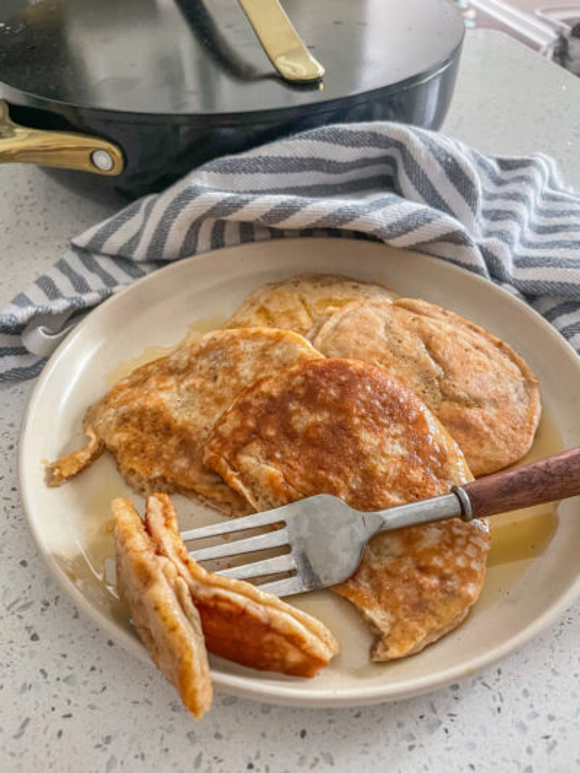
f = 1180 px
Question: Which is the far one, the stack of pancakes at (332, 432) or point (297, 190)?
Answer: point (297, 190)

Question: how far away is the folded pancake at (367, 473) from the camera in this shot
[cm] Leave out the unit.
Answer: 45.2

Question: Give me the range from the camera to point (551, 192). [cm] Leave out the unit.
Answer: 61.9

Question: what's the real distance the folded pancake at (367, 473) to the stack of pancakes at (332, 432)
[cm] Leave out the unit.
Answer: 2.2

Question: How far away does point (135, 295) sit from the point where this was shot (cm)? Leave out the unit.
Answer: 55.3

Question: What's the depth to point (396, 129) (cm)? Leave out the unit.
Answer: 57.4

